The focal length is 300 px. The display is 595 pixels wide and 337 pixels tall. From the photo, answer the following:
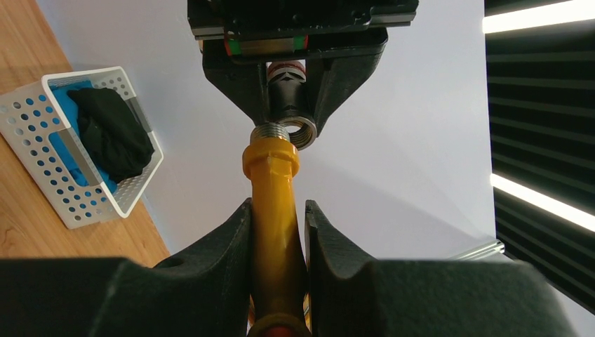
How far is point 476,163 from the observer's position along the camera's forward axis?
0.874m

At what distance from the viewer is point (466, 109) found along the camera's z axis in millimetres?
813

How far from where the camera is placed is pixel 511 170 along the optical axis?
94.57 inches

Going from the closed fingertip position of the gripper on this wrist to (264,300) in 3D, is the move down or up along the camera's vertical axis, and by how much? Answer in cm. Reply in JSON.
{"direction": "down", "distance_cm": 2.5}

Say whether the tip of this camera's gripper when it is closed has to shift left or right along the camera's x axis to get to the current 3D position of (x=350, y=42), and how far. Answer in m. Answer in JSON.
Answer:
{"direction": "right", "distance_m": 0.027}

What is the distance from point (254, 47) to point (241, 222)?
6.3 centimetres

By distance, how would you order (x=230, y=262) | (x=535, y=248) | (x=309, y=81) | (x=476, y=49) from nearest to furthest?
(x=230, y=262), (x=309, y=81), (x=476, y=49), (x=535, y=248)

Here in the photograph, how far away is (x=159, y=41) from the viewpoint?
624 mm

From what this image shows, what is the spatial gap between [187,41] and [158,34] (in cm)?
5.7

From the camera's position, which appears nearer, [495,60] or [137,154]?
[137,154]

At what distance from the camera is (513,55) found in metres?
2.043

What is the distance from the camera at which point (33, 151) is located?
0.384 metres

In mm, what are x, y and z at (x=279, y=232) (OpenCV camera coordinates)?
(-6, 25, 114)

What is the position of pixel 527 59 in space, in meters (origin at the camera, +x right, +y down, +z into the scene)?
(1.514, -0.699, 1.943)

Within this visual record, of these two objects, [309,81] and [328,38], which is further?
[309,81]

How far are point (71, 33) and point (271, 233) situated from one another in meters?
0.699

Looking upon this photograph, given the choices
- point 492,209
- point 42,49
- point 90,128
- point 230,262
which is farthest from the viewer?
point 492,209

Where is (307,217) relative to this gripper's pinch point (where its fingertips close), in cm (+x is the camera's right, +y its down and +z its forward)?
(1.1, 0.0, -3.3)

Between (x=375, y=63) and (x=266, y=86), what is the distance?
0.158 ft

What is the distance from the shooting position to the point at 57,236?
0.411 metres

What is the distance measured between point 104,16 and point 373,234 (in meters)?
0.839

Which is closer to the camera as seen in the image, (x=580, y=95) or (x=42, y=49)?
(x=42, y=49)

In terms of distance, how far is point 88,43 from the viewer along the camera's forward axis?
59.7cm

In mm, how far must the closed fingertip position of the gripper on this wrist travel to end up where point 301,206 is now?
668

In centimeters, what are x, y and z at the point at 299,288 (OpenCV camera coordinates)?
(0.2, 4.2, 10.4)

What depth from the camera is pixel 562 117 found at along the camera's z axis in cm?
184.9

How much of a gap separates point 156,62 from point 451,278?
716mm
